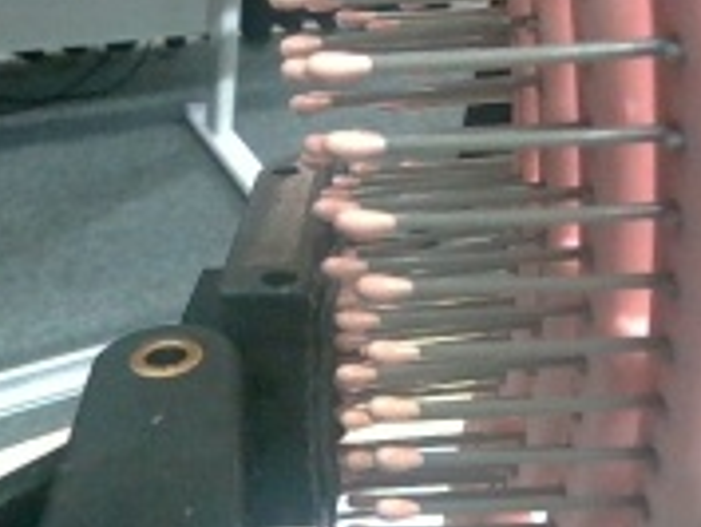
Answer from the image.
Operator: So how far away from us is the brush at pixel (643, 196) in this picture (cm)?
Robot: ~6.4 cm
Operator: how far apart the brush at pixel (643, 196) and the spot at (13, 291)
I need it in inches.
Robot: ~56.1 in
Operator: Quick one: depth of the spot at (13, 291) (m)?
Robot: ~1.376 m
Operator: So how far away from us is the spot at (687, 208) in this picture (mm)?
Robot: ~62 mm
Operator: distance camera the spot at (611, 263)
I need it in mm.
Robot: ~67 mm
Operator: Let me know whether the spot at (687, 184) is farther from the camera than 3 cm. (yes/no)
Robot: Yes
